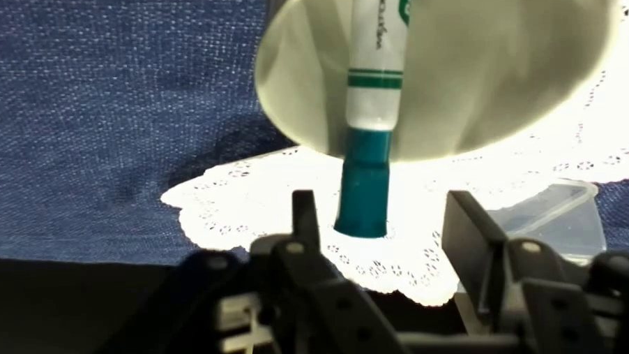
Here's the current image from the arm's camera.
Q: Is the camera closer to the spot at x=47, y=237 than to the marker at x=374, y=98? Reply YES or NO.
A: NO
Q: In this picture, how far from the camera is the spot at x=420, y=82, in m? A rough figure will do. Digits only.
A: 0.17
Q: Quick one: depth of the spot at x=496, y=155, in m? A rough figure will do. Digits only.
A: 0.36
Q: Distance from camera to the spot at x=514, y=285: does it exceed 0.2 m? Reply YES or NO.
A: NO
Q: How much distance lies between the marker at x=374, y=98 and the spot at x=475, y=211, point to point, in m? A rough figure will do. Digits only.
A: 0.04
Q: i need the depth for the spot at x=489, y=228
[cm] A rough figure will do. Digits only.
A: 14
